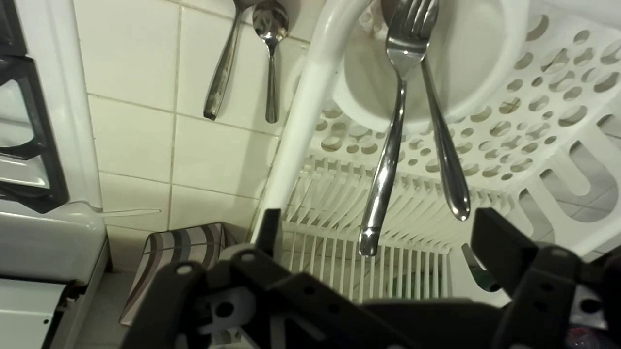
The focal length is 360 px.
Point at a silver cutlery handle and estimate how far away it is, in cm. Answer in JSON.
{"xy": [451, 173], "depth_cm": 23.4}
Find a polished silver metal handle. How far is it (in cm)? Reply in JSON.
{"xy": [272, 103], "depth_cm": 35.9}
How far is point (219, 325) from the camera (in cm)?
11.4
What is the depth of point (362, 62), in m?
0.240
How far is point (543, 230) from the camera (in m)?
0.432
